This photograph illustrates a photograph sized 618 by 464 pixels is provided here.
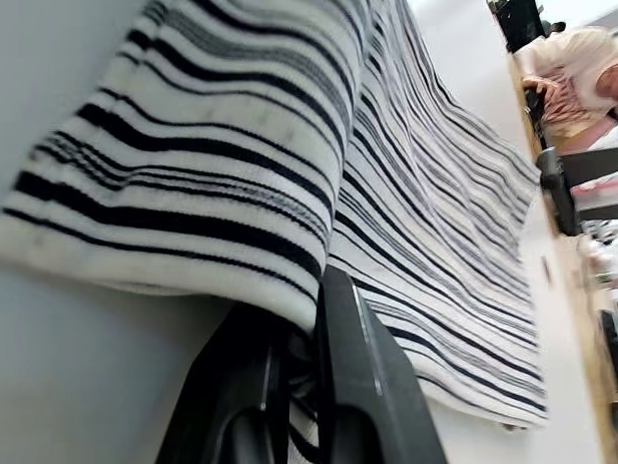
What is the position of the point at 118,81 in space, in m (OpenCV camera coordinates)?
(-0.046, -0.036, 0.075)

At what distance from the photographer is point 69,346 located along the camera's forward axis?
64 mm

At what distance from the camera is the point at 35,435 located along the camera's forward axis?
5.7 cm

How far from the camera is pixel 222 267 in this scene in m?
0.060

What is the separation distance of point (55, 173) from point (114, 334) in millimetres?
38

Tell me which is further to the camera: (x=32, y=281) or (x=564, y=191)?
(x=564, y=191)

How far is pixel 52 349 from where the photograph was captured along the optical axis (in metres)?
0.062

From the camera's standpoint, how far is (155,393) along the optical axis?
0.069 metres

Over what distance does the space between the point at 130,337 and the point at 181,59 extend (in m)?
0.068

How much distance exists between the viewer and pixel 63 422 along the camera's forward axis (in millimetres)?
60

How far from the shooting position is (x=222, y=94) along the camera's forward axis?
0.076 metres

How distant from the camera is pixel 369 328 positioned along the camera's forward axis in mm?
60

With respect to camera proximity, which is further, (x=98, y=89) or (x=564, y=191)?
(x=564, y=191)

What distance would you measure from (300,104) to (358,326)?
0.054m

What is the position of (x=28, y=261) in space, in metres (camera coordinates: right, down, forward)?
(-0.059, 0.006, 0.063)

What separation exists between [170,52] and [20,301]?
67 mm

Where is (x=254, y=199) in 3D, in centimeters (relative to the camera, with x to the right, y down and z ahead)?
(-1.1, -0.7, 6.5)

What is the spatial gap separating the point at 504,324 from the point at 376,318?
0.185 m

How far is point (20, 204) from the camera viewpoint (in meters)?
0.064

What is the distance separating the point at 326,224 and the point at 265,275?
0.067 feet
